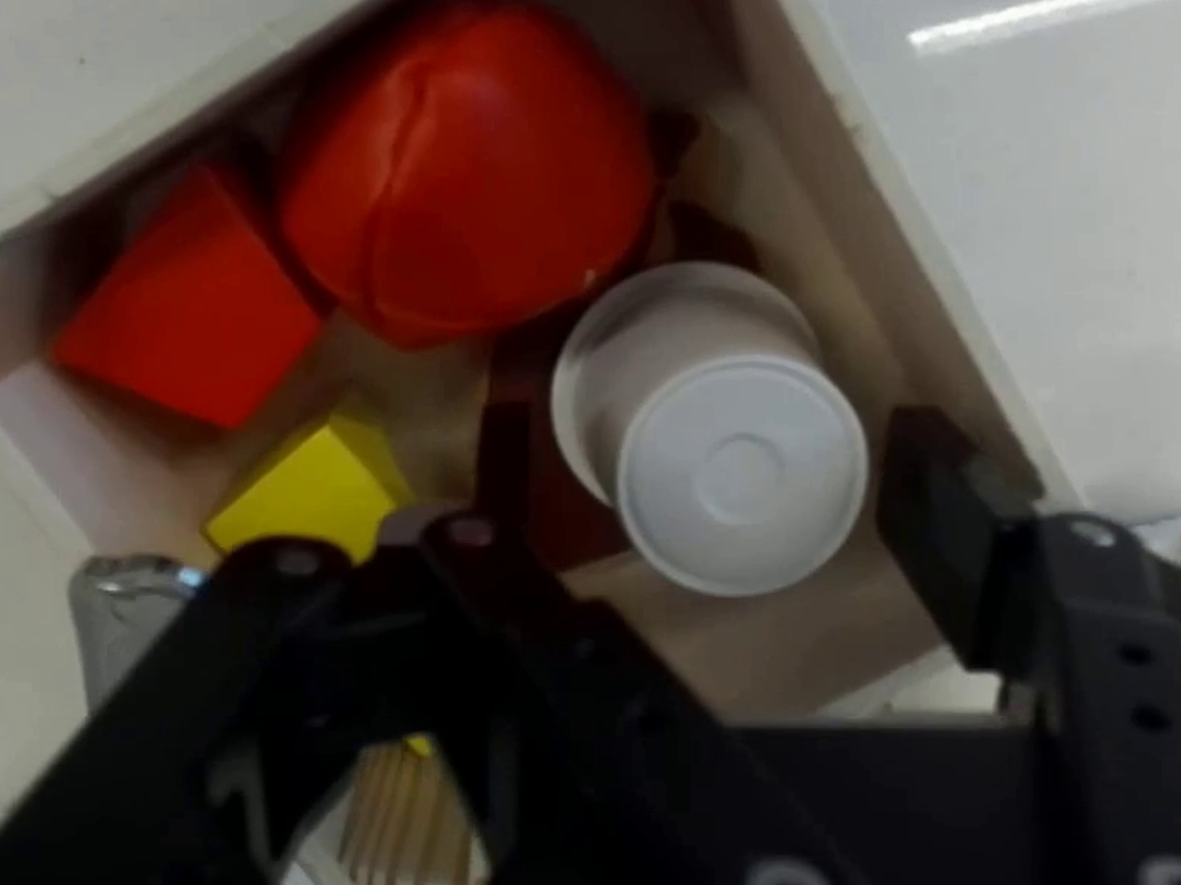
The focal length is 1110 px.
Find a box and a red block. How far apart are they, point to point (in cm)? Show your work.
Box: at (877, 154), depth: about 15.0 cm
Red block: at (196, 303), depth: about 17.0 cm
Gap in the image plane: about 10.0 cm
Depth gap = 17.0 - 15.0 = 2.0 cm
Total distance = sqrt(gap in the image plane^2 + depth gap^2) = sqrt(10.0^2 + 2.0^2) = 10.2 cm
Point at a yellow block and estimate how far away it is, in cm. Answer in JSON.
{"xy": [325, 484], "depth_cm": 18.9}
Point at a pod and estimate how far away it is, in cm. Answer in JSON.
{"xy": [738, 478], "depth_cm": 15.9}
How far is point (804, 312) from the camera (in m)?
0.208
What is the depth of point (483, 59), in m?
0.156
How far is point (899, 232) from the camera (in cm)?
15.6
